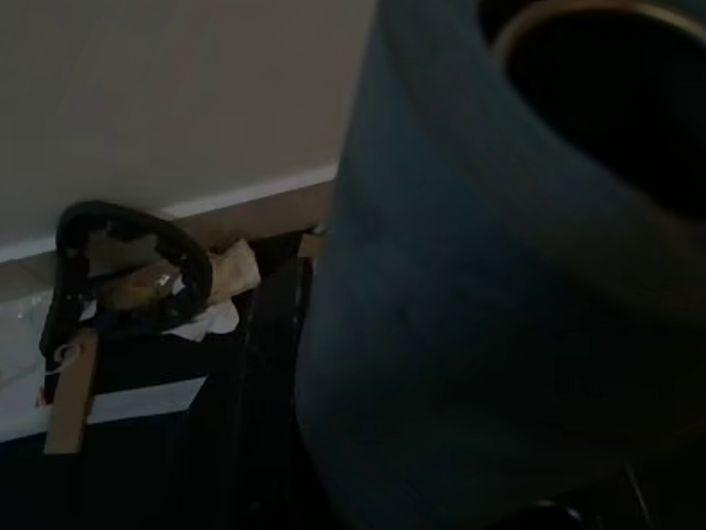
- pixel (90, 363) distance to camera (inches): 27.3
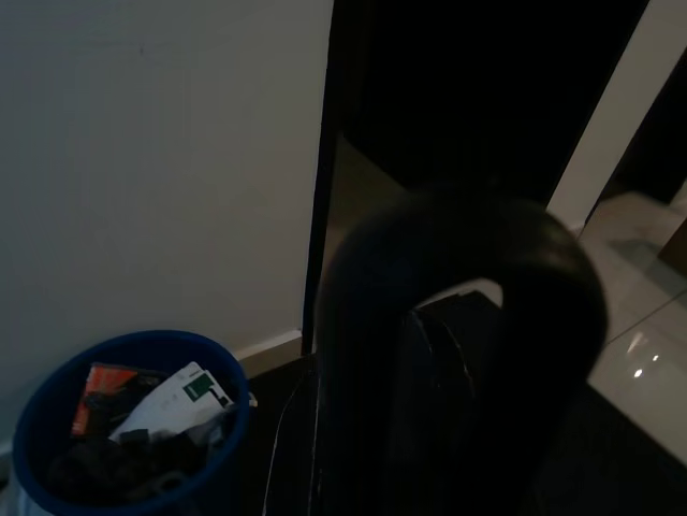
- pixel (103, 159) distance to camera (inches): 18.6
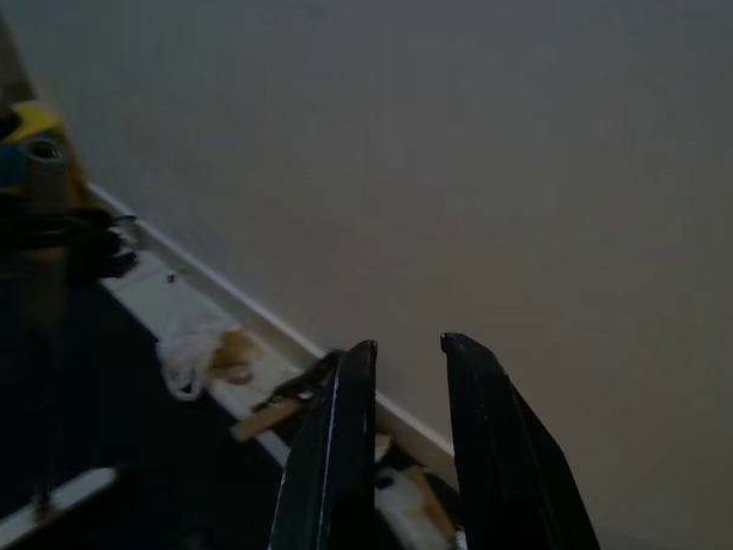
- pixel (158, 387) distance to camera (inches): 35.0
